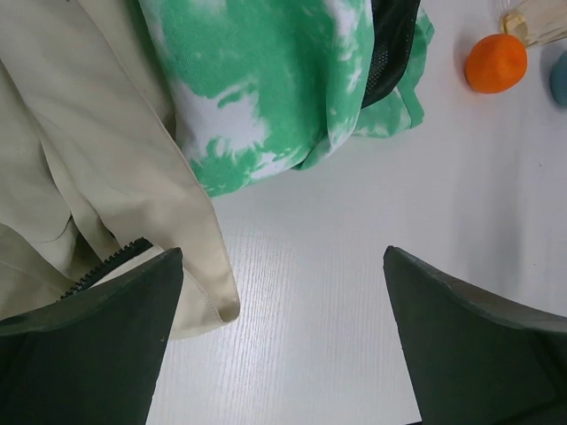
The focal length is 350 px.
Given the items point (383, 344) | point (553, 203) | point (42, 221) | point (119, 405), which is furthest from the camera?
point (553, 203)

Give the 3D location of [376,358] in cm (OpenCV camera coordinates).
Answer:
(10.0, 16.0, 38.5)

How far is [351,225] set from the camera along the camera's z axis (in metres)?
0.374

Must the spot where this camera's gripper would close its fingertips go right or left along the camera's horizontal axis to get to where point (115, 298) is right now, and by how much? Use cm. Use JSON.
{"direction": "left", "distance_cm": 4.4}

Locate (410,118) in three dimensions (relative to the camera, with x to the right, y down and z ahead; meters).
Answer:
(0.132, -0.104, 0.367)

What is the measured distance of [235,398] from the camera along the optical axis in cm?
31.0

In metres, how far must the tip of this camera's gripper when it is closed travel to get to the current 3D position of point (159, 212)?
0.092

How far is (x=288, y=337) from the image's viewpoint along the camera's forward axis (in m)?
0.336

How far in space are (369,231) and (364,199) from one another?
0.118ft

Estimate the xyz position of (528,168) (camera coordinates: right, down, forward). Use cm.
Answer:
(37.5, -7.2, 53.1)

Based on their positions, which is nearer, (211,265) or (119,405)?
(119,405)

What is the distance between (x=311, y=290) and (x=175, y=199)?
0.631 ft

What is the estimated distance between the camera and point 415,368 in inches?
4.50

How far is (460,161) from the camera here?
1.507 feet

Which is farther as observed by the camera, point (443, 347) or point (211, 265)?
point (211, 265)

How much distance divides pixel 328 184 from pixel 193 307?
0.653 feet

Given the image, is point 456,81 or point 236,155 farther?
point 456,81

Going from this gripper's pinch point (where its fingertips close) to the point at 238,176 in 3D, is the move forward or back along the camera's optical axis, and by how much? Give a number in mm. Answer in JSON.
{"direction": "forward", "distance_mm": 65}

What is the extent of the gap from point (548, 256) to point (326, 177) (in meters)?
0.437

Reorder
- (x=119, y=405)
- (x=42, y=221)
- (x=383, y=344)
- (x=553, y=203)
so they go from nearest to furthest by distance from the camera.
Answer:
(x=119, y=405)
(x=42, y=221)
(x=383, y=344)
(x=553, y=203)

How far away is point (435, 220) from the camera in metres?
0.434

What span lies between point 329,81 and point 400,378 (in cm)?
34.9

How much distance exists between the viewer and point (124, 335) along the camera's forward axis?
0.316 ft

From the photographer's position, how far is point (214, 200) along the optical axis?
30.8cm

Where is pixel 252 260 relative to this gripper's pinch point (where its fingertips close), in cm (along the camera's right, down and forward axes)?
(-2.9, 2.4, 17.3)

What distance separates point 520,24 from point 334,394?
0.565 m

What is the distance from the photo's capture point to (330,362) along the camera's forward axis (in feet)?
1.171
